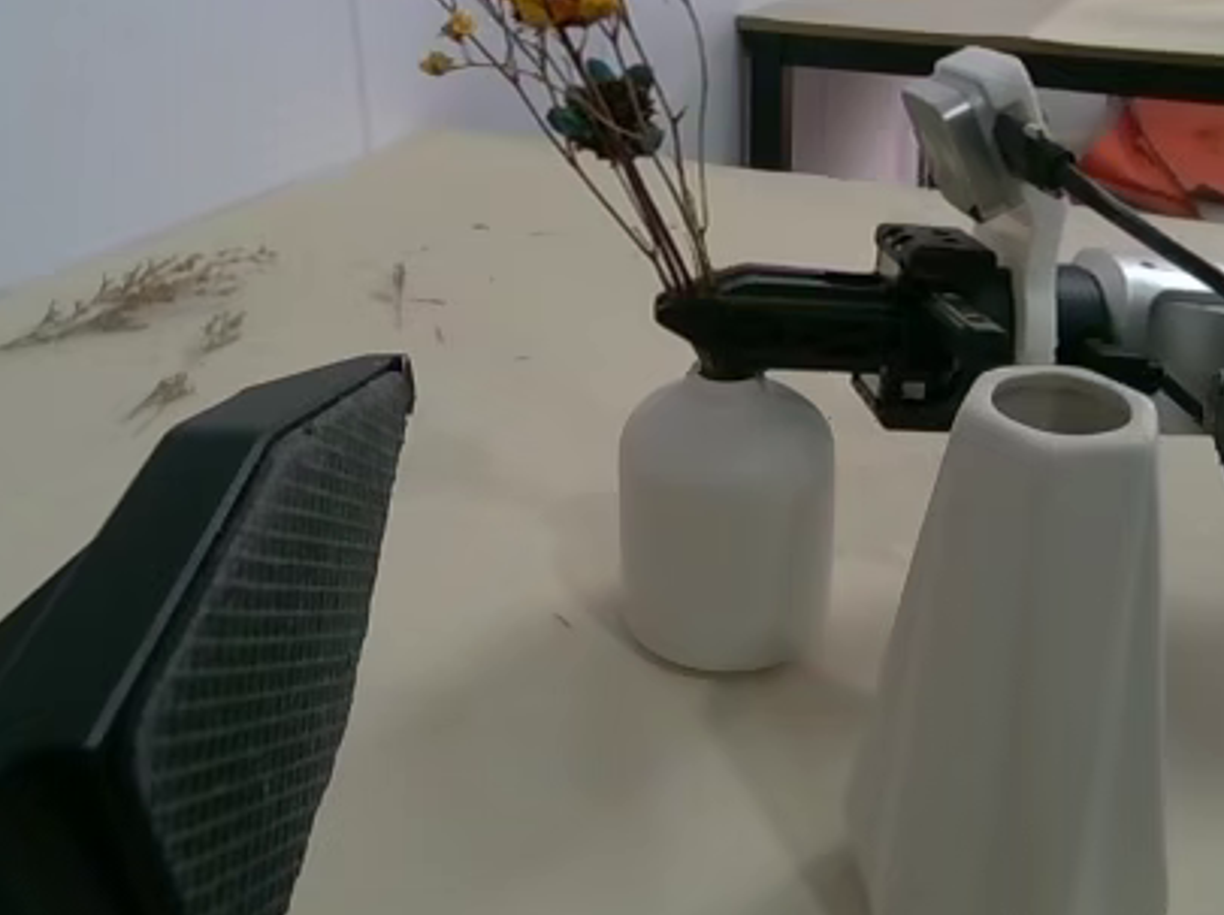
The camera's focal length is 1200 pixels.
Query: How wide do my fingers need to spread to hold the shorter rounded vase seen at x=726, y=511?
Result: Approximately 67 mm.
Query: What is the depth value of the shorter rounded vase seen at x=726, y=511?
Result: 359 mm or so.
